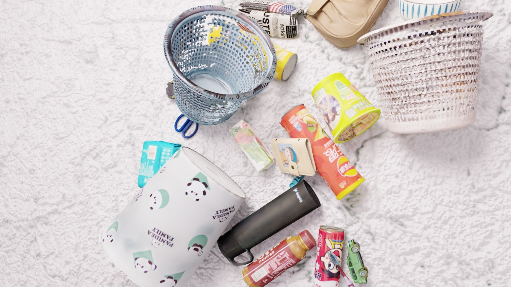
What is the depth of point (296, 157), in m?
0.79
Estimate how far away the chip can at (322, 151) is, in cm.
79.1
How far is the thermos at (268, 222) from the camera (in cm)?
81.3
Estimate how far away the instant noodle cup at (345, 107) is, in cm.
77.3
